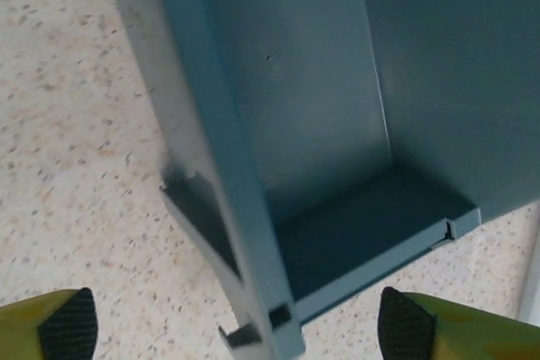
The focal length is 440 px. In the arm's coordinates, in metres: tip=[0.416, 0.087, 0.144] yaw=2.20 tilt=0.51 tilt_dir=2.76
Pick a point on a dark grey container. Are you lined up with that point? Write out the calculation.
Dark grey container: at (210, 107)
Going straight down, the gripper lands at: (124, 171)
Offset right in the picture ≈ 0.001 m
Offset up in the picture ≈ 0.042 m
Picture right, in the arm's axes = (cos(yaw), sin(yaw)) = (cos(2.20), sin(2.20)) = (-0.589, 0.808)
Picture up, in the arm's axes = (-sin(yaw), cos(yaw)) = (-0.808, -0.589)
Move = offset right × picture right + offset up × picture up = 0.001 × (-0.589, 0.808) + 0.042 × (-0.808, -0.589) = (-0.035, -0.024) m
New position = tip + move = (0.416, 0.087) + (-0.035, -0.024) = (0.381, 0.063) m
Length of the move = √((-0.035)² + (-0.024)²) = 0.042 m
Lined up (within 0.02 m)? 0.042 ≥ 0.02, so no
